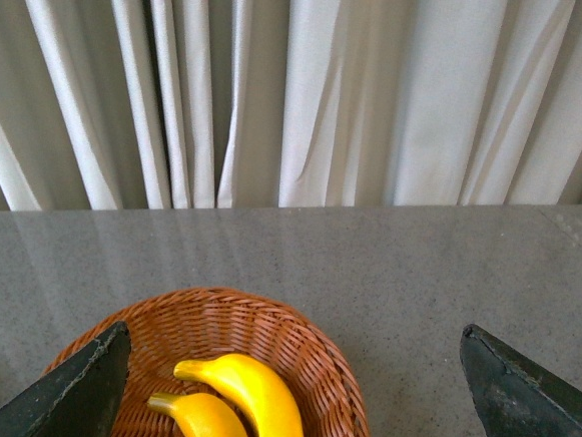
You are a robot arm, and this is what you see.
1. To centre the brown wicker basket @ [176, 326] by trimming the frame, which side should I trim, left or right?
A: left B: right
B
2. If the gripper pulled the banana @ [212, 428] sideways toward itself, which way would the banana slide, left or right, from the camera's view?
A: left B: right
B
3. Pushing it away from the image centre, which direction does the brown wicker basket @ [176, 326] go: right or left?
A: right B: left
B
